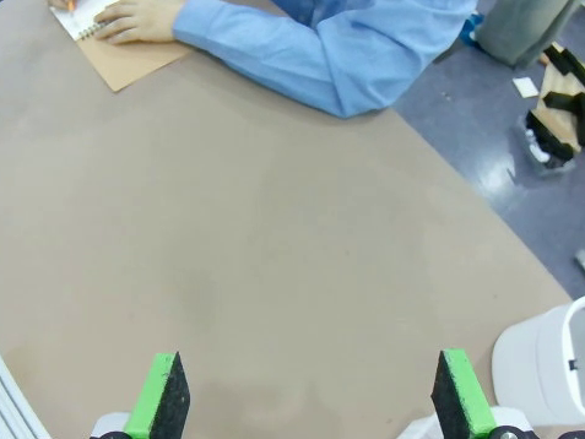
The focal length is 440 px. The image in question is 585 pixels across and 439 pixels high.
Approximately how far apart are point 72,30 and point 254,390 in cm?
58.7

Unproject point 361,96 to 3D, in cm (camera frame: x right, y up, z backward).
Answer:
(8.8, 16.1, -55.9)

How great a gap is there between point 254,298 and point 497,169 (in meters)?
1.56

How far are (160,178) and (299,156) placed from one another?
175 mm

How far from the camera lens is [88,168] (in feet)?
1.68

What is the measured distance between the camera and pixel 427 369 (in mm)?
467

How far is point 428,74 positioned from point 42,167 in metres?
1.75

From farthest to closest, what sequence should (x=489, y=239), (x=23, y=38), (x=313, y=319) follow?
1. (x=23, y=38)
2. (x=489, y=239)
3. (x=313, y=319)

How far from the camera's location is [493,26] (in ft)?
6.11

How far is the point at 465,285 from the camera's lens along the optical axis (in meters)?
0.52

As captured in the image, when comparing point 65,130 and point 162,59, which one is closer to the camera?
point 65,130

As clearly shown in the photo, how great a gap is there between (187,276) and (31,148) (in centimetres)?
27.9

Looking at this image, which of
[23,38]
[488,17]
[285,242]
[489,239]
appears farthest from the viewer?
[488,17]

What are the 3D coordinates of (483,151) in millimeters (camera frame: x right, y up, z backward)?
(802, 293, -1745)

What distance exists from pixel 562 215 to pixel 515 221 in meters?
0.28

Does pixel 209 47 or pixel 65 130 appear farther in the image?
pixel 209 47

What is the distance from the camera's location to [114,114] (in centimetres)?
54.8

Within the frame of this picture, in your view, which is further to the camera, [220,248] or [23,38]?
[23,38]

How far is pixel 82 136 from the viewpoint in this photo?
0.53 m

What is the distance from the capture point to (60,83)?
55.9 cm

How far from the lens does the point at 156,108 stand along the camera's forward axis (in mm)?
559

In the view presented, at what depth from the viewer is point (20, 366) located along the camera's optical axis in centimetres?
40.7

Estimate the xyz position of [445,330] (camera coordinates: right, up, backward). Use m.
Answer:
(0.179, -0.130, -0.489)
